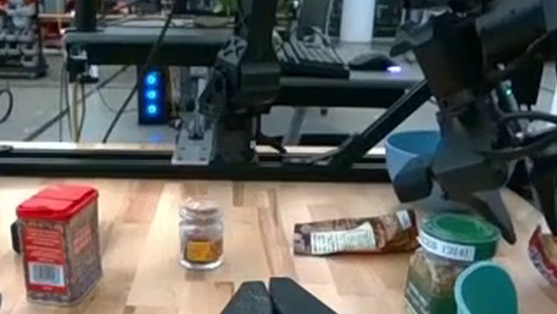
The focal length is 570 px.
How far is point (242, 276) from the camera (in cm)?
50.7
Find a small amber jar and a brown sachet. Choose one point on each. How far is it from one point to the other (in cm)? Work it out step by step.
Small amber jar: pixel (200, 213), depth ≈ 50.6 cm
Brown sachet: pixel (379, 234), depth ≈ 55.2 cm
Difference across the image ≈ 17.4 cm
Depth difference = 55.2 - 50.6 = 4.6 cm
Total distance = √(difference across the image² + depth difference²) = √(17.4² + 4.6²) = 18.0 cm
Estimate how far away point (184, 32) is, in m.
1.24
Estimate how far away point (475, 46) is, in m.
0.45
